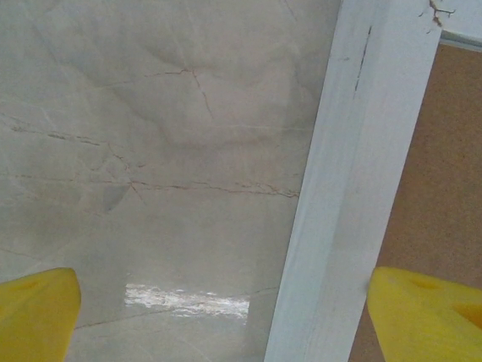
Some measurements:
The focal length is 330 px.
Query: Before grasping the brown backing board @ x=440, y=235, should you move the gripper right? Write 1 for yes and 0 for no.
Result: 1
Query: Would moving the gripper 3 inches in its pointing direction leave it still before the brown backing board @ x=440, y=235? Write 1 for yes and 0 for no.
Result: 0
